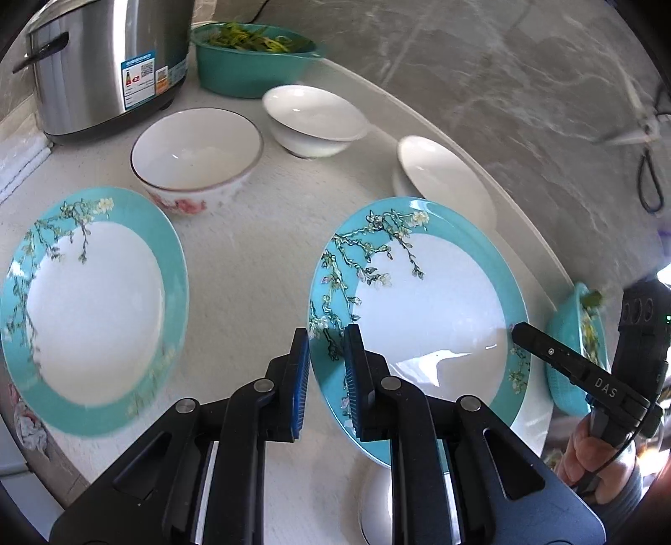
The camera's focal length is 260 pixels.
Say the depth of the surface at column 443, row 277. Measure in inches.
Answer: 7.9 inches from the camera.
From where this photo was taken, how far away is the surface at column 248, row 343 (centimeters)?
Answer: Maybe 19.8 centimeters.
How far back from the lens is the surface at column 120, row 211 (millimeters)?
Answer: Around 182 millimeters.
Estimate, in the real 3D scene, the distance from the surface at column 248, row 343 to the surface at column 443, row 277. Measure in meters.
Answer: roughly 0.170 meters
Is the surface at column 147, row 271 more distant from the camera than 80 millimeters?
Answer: Yep.
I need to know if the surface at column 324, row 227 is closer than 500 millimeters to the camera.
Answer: Yep.
